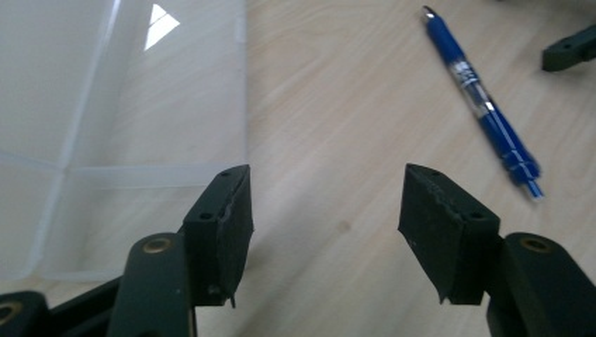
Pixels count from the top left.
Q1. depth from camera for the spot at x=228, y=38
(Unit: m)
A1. 0.192 m.

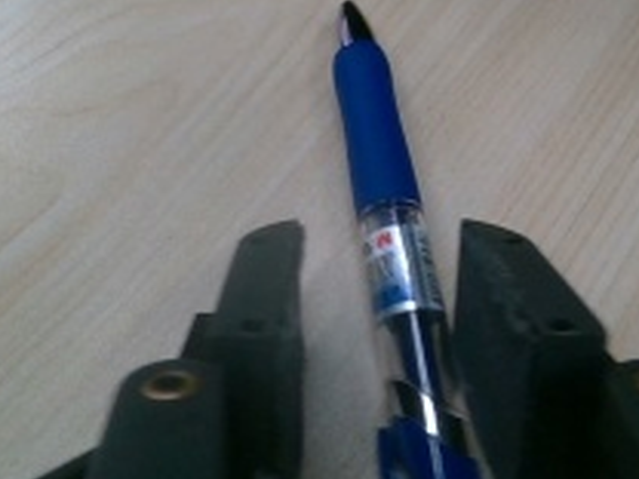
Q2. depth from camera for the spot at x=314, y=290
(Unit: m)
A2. 0.109 m.

